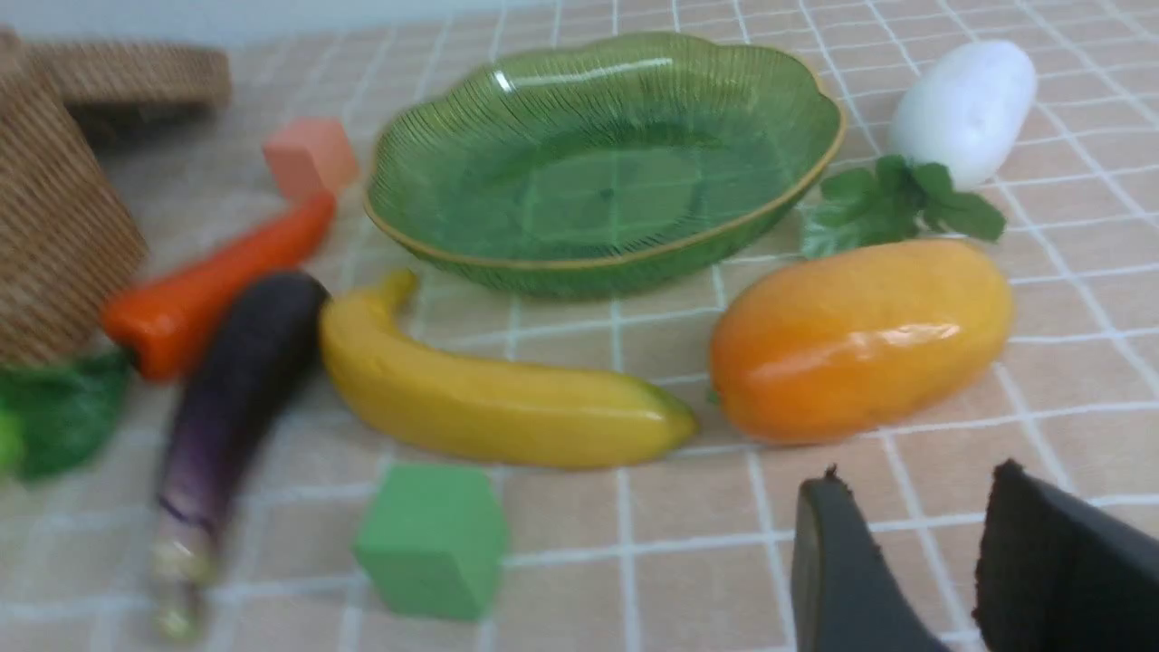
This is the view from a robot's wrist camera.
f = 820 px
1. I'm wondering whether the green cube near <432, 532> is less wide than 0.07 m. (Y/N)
Y
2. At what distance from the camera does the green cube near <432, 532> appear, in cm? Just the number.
25.6
